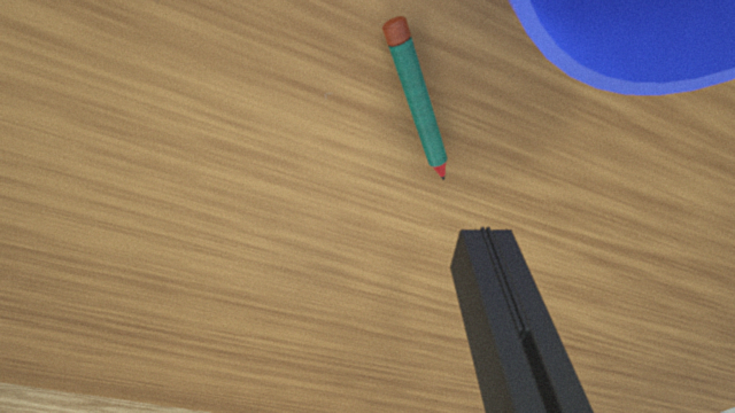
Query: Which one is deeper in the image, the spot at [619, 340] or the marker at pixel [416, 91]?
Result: spot at [619, 340]
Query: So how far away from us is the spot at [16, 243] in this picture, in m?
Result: 0.254
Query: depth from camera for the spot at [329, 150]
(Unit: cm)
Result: 20.8
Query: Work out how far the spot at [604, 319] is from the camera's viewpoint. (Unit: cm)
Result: 31.8
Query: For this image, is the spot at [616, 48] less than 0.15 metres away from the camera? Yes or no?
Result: yes
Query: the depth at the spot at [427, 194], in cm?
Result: 22.8
